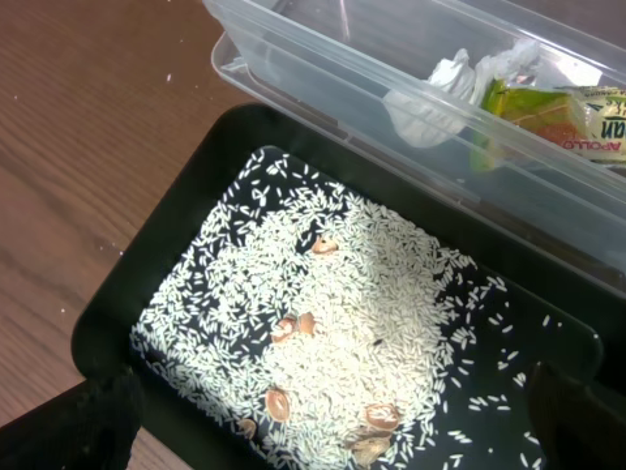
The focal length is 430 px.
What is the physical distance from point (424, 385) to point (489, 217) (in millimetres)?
106

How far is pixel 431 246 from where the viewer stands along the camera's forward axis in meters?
0.26

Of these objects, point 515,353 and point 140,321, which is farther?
point 140,321

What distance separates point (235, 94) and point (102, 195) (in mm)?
121

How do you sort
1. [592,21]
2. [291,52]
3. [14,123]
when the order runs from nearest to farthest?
[291,52], [592,21], [14,123]

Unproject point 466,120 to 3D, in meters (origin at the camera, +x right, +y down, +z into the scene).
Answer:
(0.065, -0.048, 0.176)

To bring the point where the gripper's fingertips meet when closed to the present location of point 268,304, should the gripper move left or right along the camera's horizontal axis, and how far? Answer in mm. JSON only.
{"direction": "left", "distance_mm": 31}

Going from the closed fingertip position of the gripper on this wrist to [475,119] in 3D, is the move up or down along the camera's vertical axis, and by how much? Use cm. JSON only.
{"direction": "up", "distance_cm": 8.2}

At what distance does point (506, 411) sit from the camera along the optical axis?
0.23 meters

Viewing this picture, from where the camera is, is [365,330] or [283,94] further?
[283,94]

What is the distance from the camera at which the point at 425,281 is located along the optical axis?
0.830 feet

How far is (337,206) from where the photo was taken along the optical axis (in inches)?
10.79

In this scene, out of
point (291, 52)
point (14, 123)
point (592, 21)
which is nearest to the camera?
point (291, 52)

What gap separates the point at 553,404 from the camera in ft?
0.25

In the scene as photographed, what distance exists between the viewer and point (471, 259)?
25.1cm

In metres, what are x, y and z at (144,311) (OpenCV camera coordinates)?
(-0.111, 0.050, 0.282)

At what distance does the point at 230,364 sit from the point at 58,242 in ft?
0.52

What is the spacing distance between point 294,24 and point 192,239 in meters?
0.15

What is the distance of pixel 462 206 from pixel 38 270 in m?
0.29

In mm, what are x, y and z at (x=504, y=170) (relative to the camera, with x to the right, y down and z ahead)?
(92, -31, 201)

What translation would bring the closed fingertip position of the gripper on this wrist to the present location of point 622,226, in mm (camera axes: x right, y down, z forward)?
(135, -38, 86)

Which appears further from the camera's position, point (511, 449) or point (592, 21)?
point (592, 21)

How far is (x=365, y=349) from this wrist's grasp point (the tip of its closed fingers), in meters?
0.16

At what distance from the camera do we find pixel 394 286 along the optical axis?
0.26 m

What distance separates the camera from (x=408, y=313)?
25.0 centimetres

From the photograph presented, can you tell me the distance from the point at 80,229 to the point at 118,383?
25.5 centimetres

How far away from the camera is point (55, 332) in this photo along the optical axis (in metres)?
0.29
